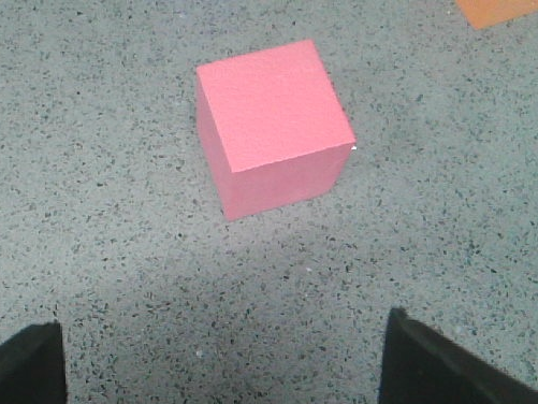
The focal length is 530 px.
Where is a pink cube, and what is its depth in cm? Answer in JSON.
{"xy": [276, 134], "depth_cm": 23.9}
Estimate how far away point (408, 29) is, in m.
0.332
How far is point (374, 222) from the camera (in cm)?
28.7
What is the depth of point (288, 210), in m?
0.289
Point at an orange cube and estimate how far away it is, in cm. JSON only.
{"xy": [485, 18], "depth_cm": 33.0}
